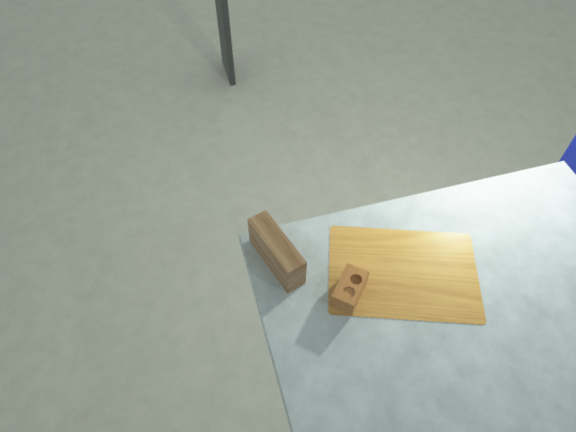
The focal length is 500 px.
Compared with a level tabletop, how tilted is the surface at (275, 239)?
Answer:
about 0 deg
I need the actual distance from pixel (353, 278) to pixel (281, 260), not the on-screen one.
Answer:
about 5.8 inches
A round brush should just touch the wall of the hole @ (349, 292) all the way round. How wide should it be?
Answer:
about 0.9 inches
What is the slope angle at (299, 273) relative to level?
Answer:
about 90 deg
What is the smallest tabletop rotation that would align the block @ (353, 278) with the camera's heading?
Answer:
about 26 deg
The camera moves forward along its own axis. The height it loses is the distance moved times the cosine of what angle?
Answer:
about 37 deg
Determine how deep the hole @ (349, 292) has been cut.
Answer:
about 0.2 inches
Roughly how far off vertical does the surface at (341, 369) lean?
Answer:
about 90 deg
